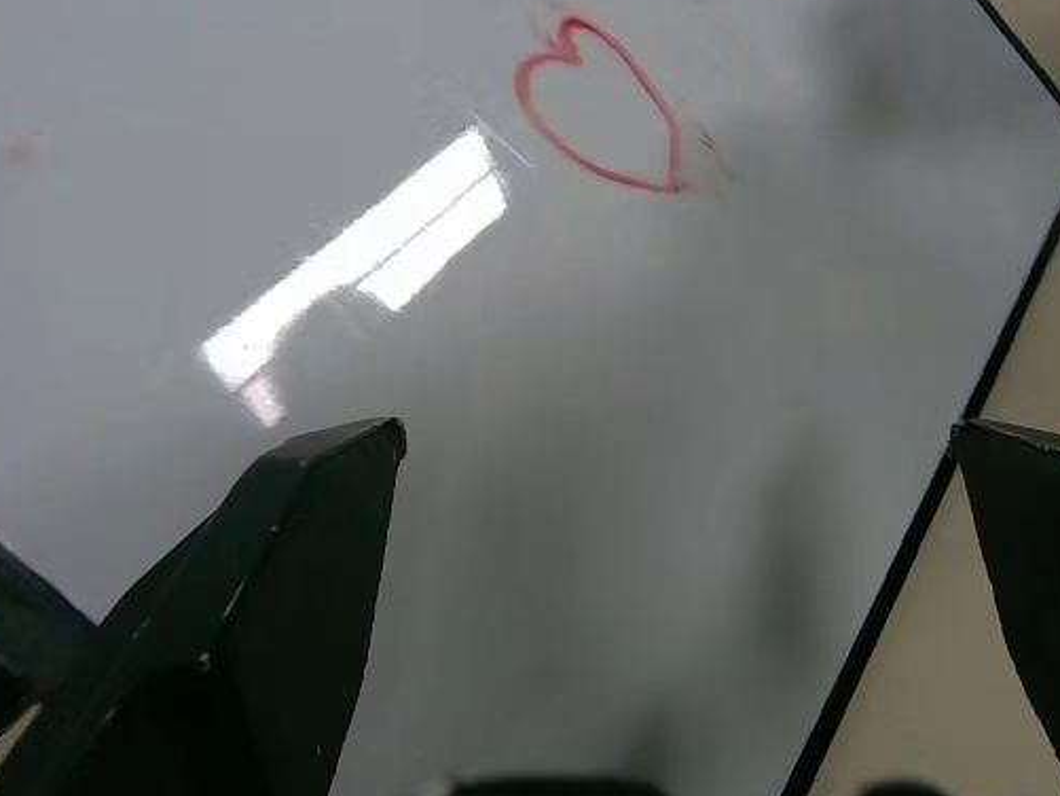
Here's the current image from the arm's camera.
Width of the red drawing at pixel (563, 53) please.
~4.2 centimetres
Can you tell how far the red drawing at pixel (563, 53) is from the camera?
~18.0 centimetres
